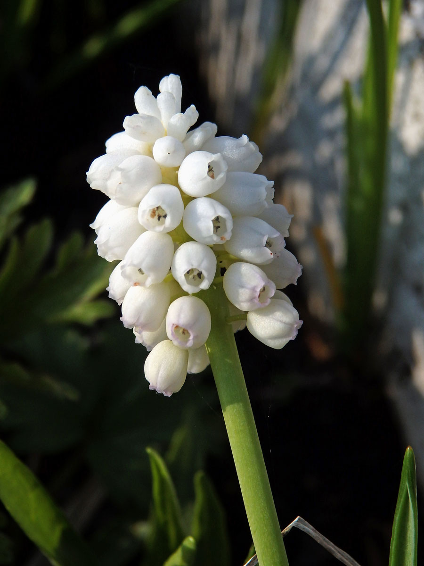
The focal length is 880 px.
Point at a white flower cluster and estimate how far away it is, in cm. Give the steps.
Pixel: (189, 235)
Opposite edges: (161, 79), (207, 364)
Size in the image = √((207 − 161)² + (364 − 79)²) = 289 px
Physical size ≈ 3.0 cm
Distance from the camera = focal length × physical size ÷ size in the image = 880 × 3.0 ÷ 289 = 9.1 cm
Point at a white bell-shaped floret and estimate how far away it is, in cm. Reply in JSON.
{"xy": [254, 240], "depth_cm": 8.8}
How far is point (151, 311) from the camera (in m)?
0.089
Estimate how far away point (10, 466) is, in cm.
10.1
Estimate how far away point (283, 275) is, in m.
0.093
